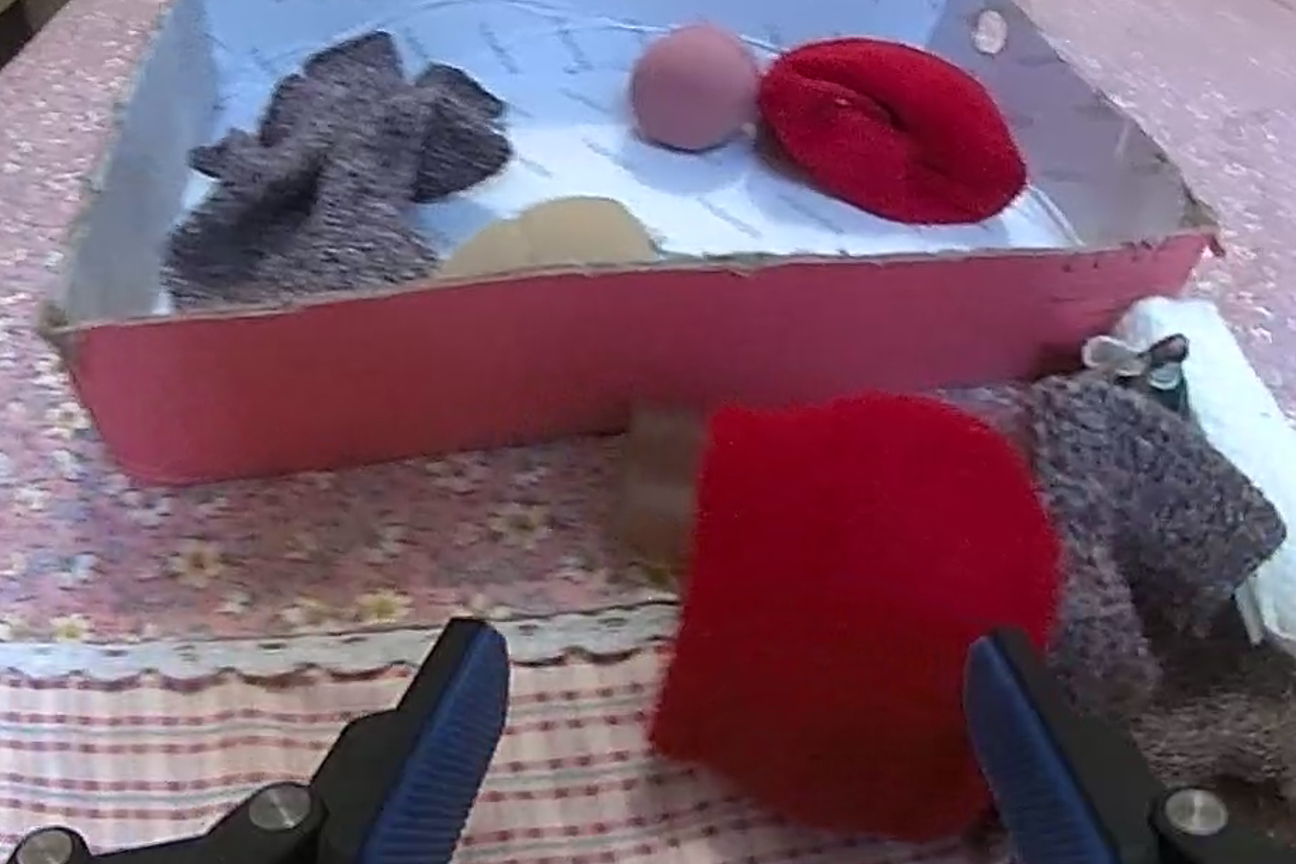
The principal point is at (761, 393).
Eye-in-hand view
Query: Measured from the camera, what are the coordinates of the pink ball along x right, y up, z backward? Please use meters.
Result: (-0.010, 0.094, -0.236)
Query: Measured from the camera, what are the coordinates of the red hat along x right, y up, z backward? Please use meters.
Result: (0.050, 0.084, -0.242)
